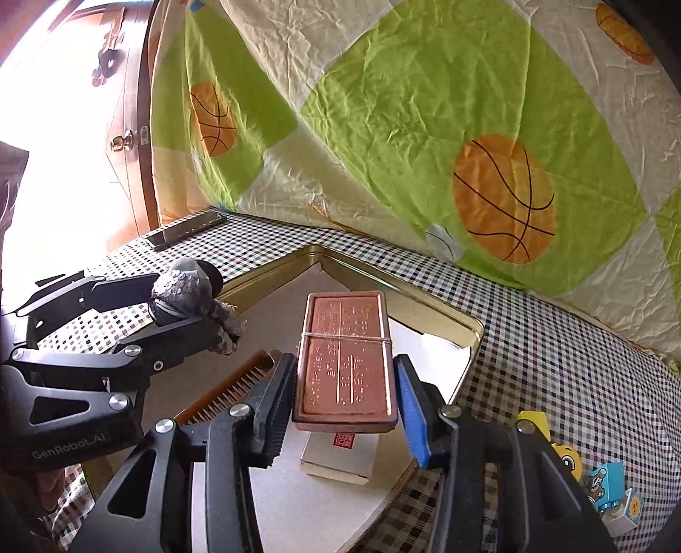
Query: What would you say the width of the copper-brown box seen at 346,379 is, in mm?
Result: 41 millimeters
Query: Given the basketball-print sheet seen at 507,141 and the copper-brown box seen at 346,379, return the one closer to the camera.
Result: The copper-brown box
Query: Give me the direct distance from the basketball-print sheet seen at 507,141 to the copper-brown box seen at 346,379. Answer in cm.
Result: 31.3 centimeters
